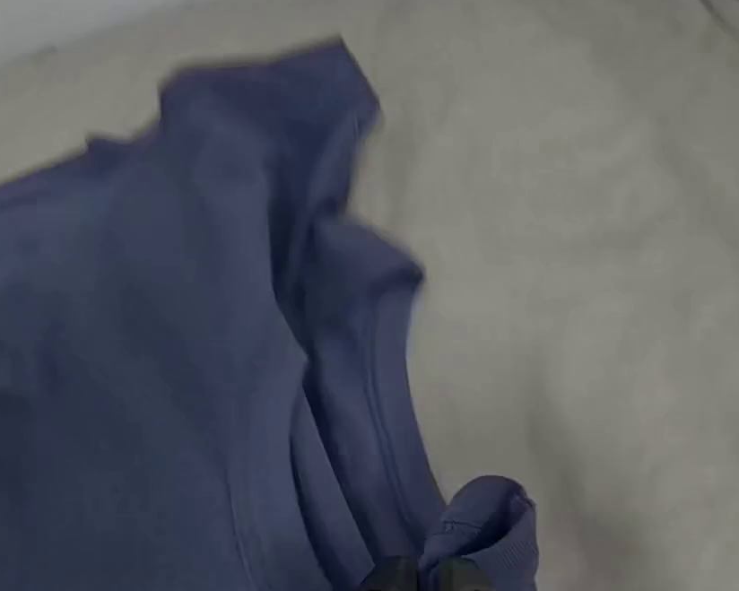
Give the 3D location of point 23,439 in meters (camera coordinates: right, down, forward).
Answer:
(-0.163, 0.062, 0.198)

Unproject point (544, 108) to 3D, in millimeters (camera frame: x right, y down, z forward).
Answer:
(114, -128, 316)

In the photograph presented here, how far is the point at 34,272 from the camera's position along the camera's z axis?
10.48 inches

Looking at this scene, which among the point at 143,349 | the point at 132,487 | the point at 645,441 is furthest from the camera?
the point at 143,349

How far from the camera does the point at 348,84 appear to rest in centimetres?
34.7

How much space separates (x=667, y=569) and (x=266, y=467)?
0.139 meters

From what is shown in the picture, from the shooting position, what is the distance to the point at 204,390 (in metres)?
0.197

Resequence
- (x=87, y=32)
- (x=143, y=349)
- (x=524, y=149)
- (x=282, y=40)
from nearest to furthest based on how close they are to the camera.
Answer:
1. (x=143, y=349)
2. (x=524, y=149)
3. (x=282, y=40)
4. (x=87, y=32)

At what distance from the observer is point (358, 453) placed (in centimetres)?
16.6

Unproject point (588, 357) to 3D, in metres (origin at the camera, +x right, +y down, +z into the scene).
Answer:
(0.084, 0.023, 0.183)

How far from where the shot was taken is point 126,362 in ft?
0.703

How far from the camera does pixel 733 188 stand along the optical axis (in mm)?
240

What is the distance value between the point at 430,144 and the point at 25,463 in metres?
0.275

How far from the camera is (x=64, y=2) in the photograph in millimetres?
907

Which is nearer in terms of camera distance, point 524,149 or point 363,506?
point 363,506

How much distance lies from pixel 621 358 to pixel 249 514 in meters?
0.150

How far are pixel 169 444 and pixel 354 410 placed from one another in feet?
0.252

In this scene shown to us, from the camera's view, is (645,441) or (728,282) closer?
(645,441)

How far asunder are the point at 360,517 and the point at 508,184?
18.9cm

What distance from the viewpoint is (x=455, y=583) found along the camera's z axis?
8.6cm

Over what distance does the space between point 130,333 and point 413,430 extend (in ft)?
0.463

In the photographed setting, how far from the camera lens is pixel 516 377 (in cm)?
18.3

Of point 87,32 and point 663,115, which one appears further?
point 87,32
